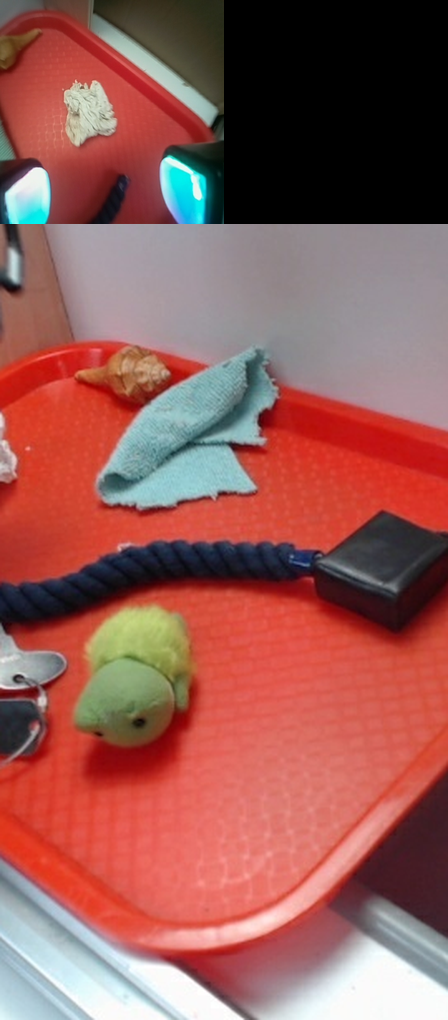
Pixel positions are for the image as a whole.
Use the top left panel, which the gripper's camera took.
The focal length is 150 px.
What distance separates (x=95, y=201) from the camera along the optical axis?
15.5 centimetres

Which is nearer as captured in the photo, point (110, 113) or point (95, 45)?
point (110, 113)

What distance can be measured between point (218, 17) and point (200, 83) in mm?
86

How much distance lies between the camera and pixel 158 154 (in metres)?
0.177

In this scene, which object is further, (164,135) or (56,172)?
(164,135)

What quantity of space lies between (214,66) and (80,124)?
161mm

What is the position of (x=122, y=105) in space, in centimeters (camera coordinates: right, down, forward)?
(1.2, -0.8, 18.2)

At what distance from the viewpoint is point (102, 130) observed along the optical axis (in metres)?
0.152

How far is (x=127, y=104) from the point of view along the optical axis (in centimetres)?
18.3

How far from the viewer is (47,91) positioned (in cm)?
17.0

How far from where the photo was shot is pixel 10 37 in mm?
156

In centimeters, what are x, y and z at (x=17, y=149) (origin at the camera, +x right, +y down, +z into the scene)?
(-9.8, 3.9, 15.2)

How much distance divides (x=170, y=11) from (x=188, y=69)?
0.073m

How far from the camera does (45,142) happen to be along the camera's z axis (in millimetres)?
158

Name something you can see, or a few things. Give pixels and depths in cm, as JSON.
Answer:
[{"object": "paper", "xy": [87, 113], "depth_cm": 13.8}]

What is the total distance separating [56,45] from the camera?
18.3cm

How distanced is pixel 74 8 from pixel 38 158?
16.9 cm
